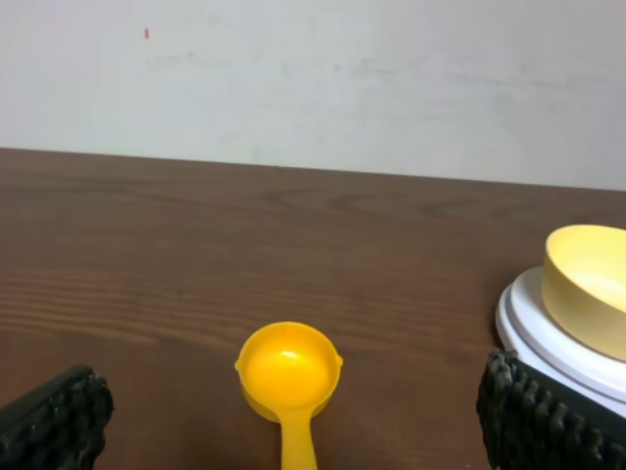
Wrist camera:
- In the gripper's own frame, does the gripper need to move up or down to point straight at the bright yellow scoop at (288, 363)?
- down
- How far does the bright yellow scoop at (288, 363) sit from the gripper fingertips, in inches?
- 7.6 in
